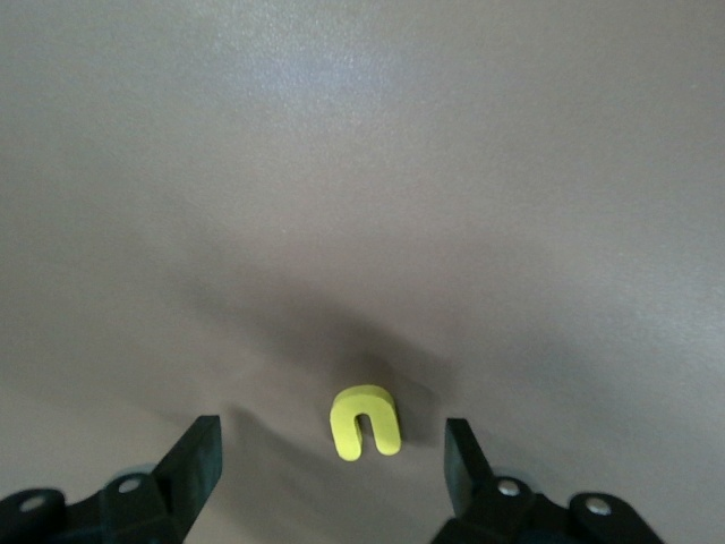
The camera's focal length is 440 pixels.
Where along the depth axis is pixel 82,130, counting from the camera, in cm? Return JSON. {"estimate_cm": 14.7}
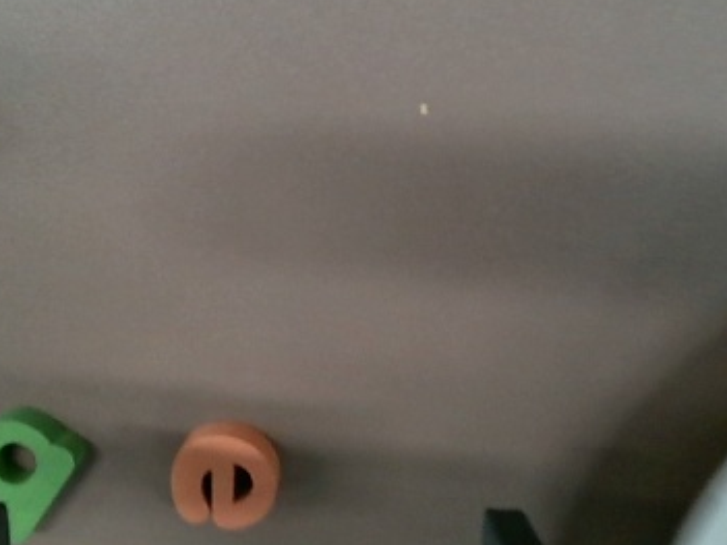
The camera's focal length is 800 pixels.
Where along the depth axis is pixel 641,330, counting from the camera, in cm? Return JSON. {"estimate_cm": 18.6}
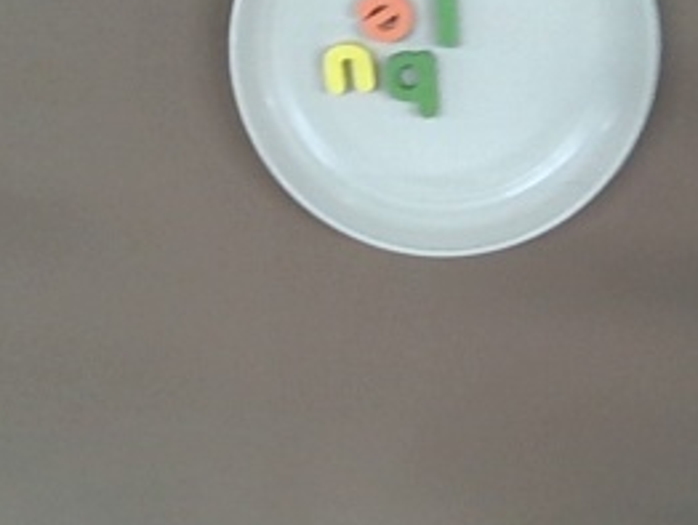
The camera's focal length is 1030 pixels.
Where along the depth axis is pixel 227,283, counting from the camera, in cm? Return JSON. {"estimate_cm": 55.2}
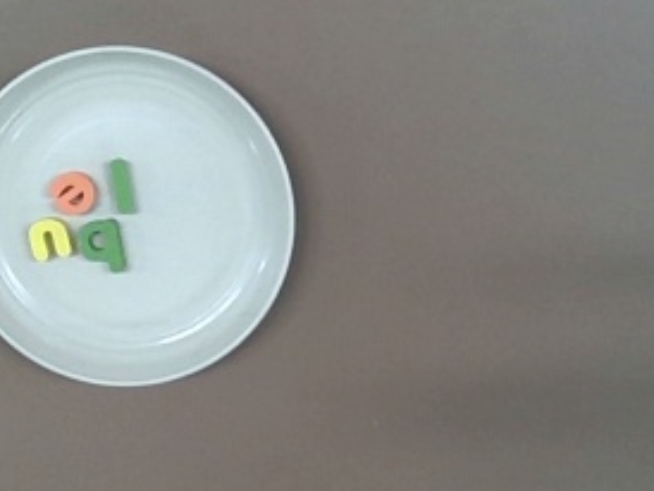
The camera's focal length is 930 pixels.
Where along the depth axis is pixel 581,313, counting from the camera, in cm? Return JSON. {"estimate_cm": 58.8}
